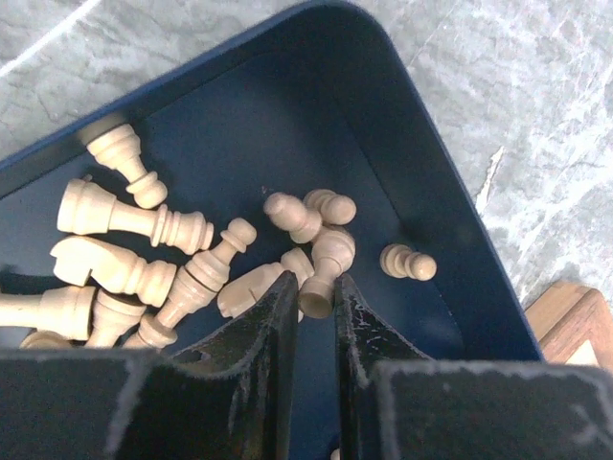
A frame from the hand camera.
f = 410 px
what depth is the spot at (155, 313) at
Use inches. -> 6.2 in
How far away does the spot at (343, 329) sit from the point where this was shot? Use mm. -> 94 mm
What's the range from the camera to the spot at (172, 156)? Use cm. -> 15.8 cm
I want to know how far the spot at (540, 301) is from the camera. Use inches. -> 9.0 in
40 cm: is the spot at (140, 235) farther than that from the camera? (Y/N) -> N
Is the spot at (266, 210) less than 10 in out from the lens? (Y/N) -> Y
